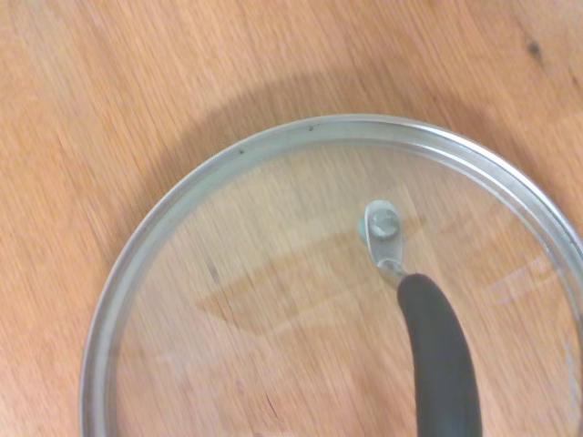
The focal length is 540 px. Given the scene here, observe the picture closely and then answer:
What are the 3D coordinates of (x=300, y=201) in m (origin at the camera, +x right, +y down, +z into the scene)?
(0.000, -0.007, 0.183)

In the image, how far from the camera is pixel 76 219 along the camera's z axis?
0.170 m

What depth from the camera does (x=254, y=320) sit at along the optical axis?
0.176 m

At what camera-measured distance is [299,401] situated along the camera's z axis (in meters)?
0.175

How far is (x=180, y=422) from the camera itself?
0.169 m

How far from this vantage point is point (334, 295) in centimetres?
18.2

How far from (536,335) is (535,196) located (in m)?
0.048

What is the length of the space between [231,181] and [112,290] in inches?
1.98

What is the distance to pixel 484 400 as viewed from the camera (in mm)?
185

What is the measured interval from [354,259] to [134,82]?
93 mm

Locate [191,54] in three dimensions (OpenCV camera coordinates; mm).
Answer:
(-36, -56, 183)

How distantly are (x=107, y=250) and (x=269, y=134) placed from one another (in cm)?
6.4

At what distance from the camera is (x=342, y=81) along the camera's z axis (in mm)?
191

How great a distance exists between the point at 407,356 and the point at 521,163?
0.081 m

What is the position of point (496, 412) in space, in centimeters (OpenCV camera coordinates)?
(6.7, 6.5, 18.6)

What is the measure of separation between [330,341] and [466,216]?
65mm

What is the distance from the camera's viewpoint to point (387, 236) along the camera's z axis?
18.6 centimetres

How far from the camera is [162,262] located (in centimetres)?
17.3
